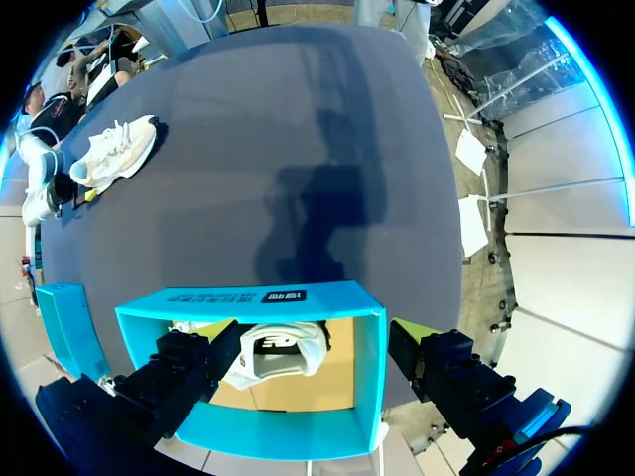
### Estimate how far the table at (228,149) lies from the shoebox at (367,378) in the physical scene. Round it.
44 cm

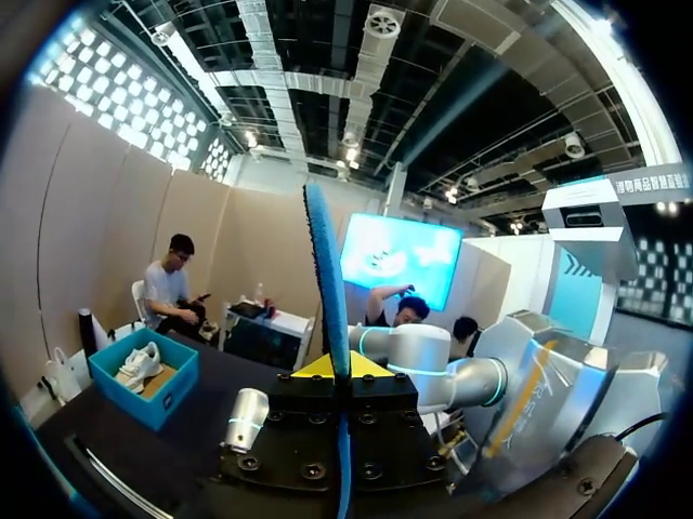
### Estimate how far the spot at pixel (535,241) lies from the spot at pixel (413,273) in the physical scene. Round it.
212 cm

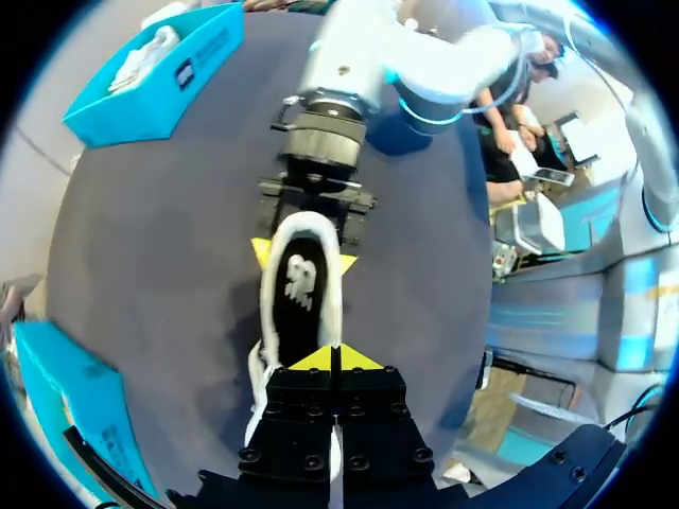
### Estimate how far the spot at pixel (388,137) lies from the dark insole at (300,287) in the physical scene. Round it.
31 cm

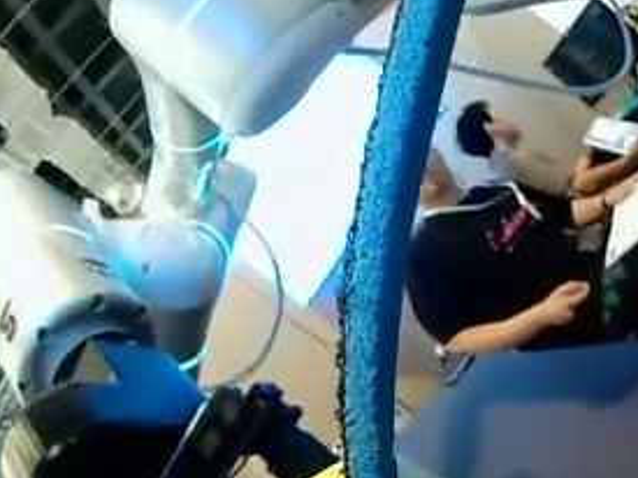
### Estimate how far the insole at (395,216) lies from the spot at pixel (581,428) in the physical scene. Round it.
42 cm

